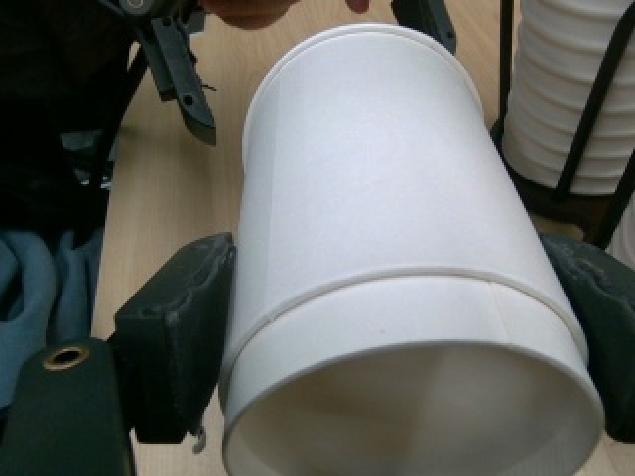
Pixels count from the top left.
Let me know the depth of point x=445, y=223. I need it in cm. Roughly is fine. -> Maybe 7cm.
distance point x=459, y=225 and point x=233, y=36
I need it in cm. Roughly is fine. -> Approximately 44cm.
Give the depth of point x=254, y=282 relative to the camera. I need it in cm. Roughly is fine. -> It's 7cm away.
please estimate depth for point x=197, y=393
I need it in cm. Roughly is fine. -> The depth is 8cm.
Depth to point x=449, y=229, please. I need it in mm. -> Approximately 67mm.
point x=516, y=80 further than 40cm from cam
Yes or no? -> No.
